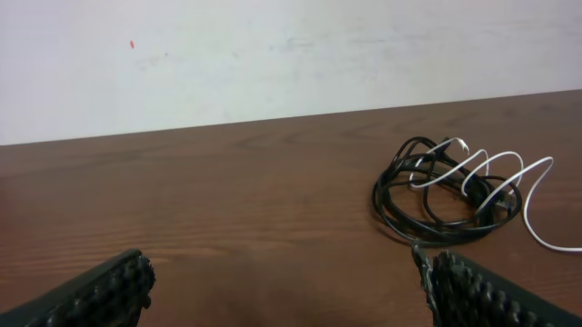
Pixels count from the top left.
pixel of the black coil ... (437, 204)
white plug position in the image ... No white plug in this image.
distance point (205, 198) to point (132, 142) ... 25.9 cm.
